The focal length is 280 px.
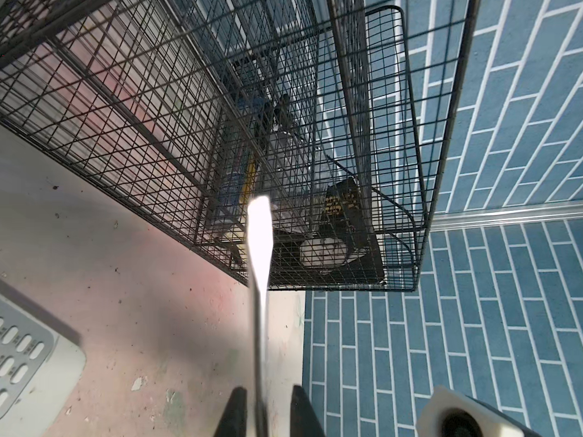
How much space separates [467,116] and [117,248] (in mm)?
578

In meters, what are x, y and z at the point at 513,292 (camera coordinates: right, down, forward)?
(0.513, 0.164, 0.692)

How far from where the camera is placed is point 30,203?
17.2 centimetres

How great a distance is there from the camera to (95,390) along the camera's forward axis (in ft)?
0.646

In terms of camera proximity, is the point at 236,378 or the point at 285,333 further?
the point at 285,333

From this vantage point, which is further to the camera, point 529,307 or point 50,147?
point 529,307

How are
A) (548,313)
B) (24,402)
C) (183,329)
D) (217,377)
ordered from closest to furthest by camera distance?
(24,402)
(183,329)
(217,377)
(548,313)

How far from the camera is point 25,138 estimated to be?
172 millimetres

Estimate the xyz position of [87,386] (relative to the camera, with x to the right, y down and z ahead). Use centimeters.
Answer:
(-15.7, 12.0, 19.2)

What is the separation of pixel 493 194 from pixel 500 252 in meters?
0.139

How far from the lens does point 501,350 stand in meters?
0.650

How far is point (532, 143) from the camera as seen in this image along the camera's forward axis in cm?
57.8

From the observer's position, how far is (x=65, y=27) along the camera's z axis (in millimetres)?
112

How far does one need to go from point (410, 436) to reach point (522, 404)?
23.2 centimetres

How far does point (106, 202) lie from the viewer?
0.740 ft

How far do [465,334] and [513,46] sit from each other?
549mm

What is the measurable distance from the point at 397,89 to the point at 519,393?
630 mm

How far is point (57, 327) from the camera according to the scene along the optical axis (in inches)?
6.98

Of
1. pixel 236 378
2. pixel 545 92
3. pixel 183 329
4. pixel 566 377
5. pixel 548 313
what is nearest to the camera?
pixel 183 329

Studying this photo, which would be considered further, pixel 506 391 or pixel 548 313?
pixel 548 313

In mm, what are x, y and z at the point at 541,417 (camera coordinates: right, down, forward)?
(498, 373, 583)

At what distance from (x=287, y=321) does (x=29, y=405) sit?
513 millimetres

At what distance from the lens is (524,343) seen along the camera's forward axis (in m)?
0.644
